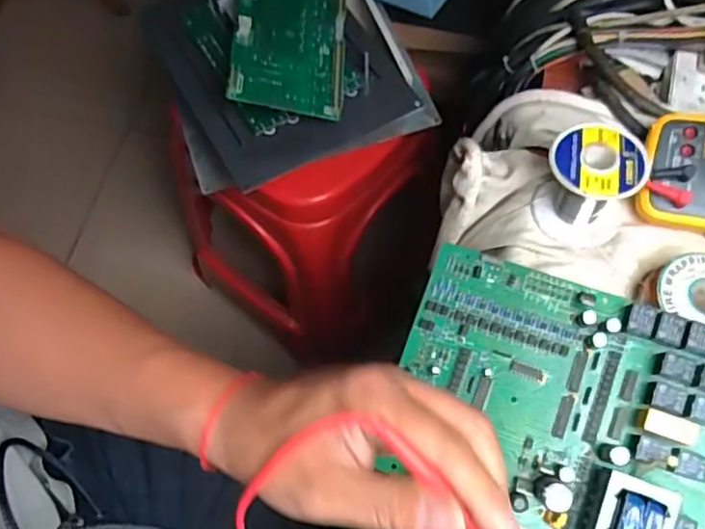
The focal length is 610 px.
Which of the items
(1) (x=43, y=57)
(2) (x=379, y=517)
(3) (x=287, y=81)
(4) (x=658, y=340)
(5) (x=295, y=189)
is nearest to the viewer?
(2) (x=379, y=517)

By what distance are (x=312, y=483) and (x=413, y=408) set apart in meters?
0.052

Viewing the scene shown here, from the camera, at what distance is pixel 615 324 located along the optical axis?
0.377 metres

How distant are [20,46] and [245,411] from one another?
4.248 feet

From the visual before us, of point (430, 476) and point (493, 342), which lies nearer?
point (430, 476)

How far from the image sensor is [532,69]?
558 millimetres

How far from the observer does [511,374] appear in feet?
1.293

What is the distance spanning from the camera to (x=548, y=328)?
1.307ft

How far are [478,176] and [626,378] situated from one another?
18.8 cm

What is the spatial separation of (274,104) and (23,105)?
0.959 metres

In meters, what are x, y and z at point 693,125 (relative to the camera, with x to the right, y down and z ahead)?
(0.248, -0.100, 0.441)

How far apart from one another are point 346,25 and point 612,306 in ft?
1.537

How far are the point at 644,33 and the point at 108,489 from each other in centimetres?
59.0

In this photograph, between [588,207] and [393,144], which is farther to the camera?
[393,144]

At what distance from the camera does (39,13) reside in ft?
4.429

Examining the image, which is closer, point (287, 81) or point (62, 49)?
point (287, 81)

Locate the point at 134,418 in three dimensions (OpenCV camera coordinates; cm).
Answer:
(-11.5, 8.2, 32.0)

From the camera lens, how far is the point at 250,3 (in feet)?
2.198

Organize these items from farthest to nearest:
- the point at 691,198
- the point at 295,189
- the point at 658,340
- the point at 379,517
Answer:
the point at 295,189 → the point at 691,198 → the point at 658,340 → the point at 379,517

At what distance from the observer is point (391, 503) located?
241 mm

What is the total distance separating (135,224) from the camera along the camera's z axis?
1.293 m

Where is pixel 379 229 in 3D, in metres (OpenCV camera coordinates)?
(0.038, -0.047, 0.845)

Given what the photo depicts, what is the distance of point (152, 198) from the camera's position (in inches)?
49.39
